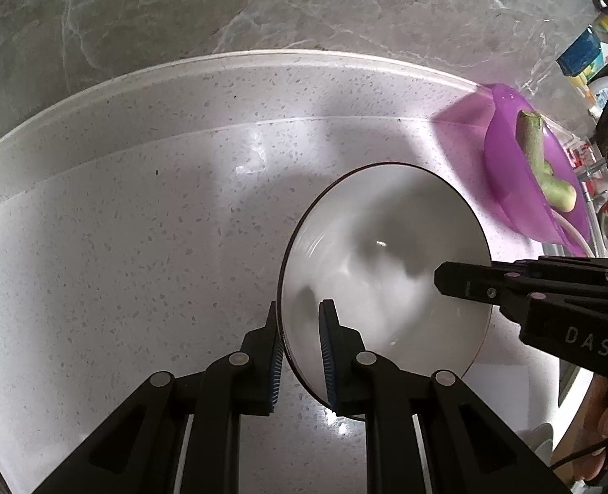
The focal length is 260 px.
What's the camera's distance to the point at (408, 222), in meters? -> about 0.174 m
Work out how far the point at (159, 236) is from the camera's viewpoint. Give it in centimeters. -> about 16.8 cm
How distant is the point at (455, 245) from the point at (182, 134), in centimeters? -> about 23.6 cm
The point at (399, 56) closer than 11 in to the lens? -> yes
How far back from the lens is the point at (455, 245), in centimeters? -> about 16.4 cm
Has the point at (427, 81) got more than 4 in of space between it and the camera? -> yes
